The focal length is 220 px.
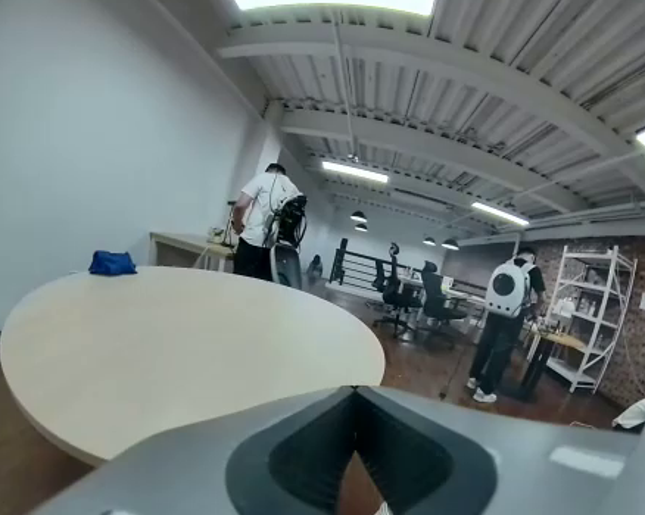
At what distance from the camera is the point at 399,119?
2.514 meters

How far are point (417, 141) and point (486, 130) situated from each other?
85.6 centimetres

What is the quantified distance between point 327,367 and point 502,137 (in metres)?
3.070

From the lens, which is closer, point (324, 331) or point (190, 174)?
point (324, 331)

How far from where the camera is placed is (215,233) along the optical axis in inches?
80.35

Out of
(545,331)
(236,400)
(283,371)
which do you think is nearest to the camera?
(236,400)

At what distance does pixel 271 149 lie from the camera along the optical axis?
298.0cm

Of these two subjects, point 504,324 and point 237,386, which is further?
point 504,324

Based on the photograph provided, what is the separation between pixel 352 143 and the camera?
9.286ft

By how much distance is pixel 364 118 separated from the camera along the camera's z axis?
270.1cm

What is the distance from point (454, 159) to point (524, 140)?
0.894 meters

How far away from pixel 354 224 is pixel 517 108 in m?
3.170

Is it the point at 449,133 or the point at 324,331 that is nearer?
the point at 324,331

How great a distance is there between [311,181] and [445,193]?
2.589 m

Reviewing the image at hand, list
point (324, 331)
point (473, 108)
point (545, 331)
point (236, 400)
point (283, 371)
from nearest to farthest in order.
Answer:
1. point (236, 400)
2. point (283, 371)
3. point (324, 331)
4. point (545, 331)
5. point (473, 108)

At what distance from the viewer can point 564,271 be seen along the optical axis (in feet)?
7.023

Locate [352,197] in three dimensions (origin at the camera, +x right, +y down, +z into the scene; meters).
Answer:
(0.563, -1.163, 4.249)

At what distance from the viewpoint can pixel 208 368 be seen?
0.329 meters

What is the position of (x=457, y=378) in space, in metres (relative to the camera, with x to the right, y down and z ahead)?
(1.231, 1.124, 1.634)

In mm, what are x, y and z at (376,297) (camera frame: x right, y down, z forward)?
(1008, 763, 4058)

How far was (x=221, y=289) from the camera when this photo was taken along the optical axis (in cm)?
77.4

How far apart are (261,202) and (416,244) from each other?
128.51 inches

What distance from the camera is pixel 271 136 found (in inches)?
113.76
